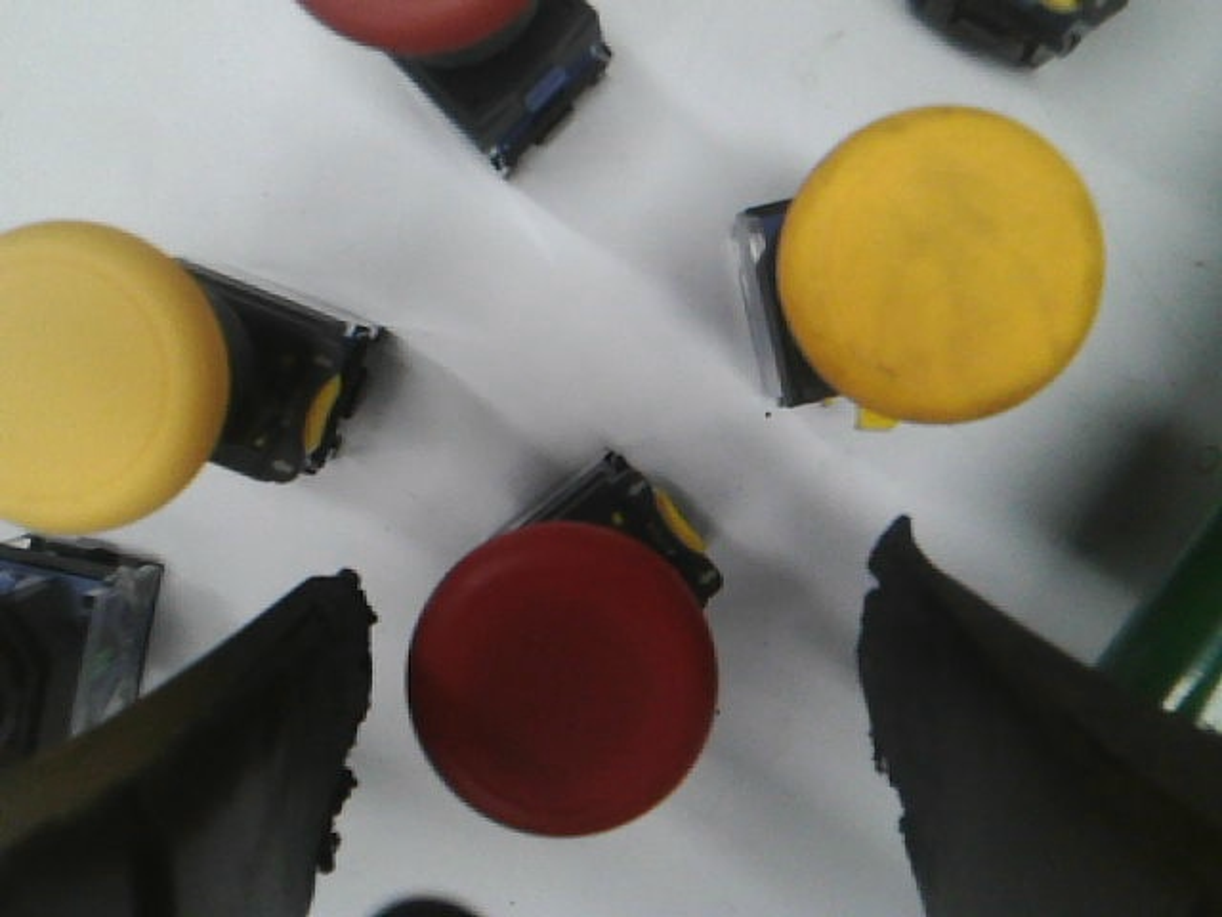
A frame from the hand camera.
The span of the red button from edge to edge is 38 mm.
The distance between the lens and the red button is 113 mm.
